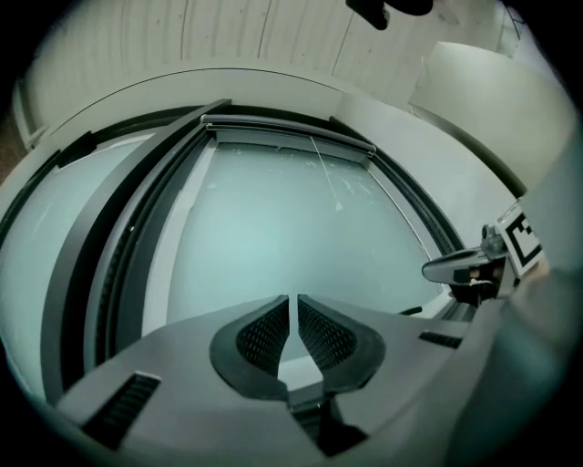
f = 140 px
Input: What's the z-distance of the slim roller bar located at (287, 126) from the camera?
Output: 47.1 centimetres, roughly.
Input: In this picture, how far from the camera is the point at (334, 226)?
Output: I'd estimate 33.0 centimetres.
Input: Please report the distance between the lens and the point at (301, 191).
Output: About 38.4 centimetres from the camera.
